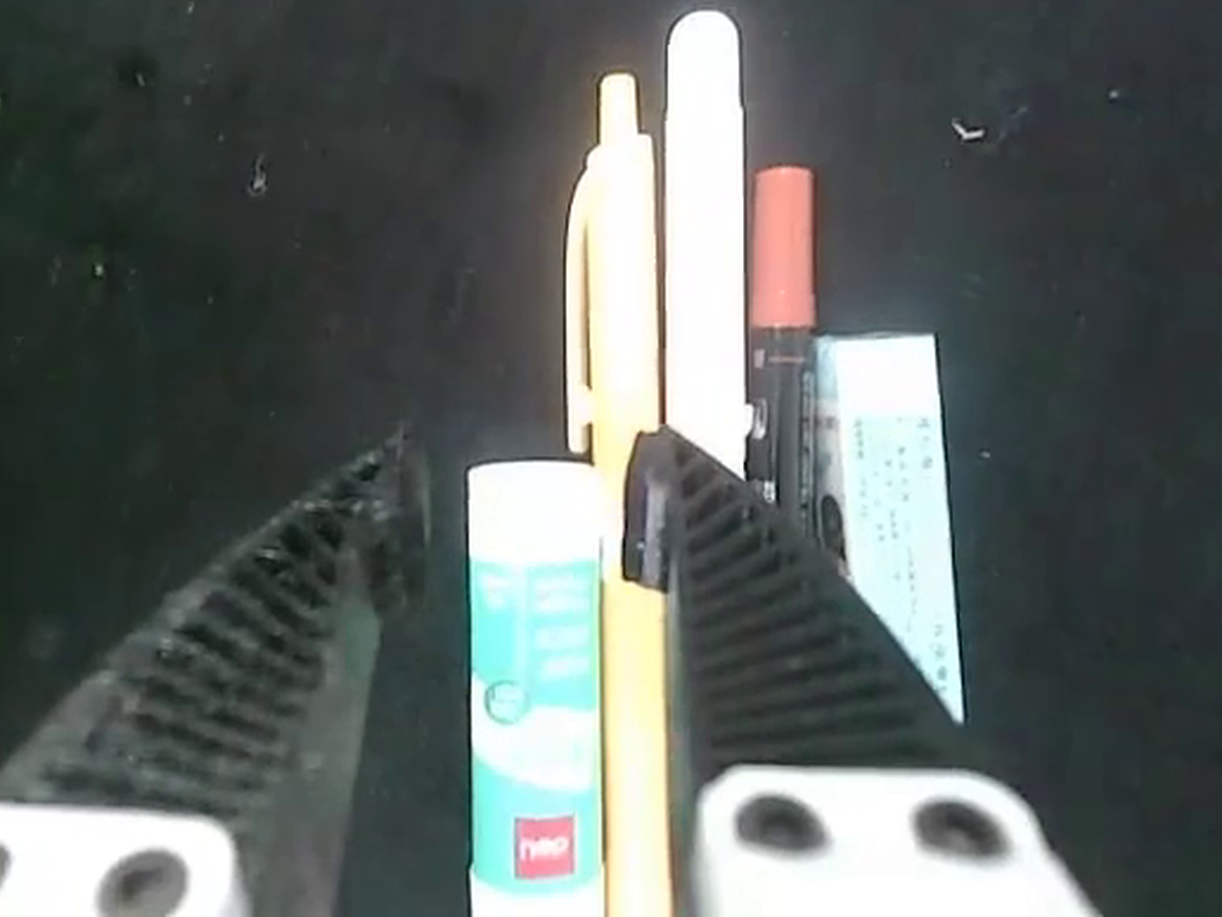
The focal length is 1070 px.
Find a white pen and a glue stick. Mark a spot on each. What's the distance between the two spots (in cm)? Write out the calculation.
White pen: pixel (704, 233), depth ≈ 17.2 cm
Glue stick: pixel (536, 704), depth ≈ 15.6 cm
Gap across the image ≈ 7.5 cm
Depth gap = 17.2 - 15.6 = 1.6 cm
Straight-line distance = √(gap across the image² + depth gap²) = √(7.5² + 1.6²) = 7.7 cm
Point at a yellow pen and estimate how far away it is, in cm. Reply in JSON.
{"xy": [609, 373], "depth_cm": 17.3}
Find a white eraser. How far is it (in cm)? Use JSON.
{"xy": [884, 494], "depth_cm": 17.0}
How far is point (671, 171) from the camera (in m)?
0.175
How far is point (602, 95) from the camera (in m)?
0.178
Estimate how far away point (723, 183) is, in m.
0.173
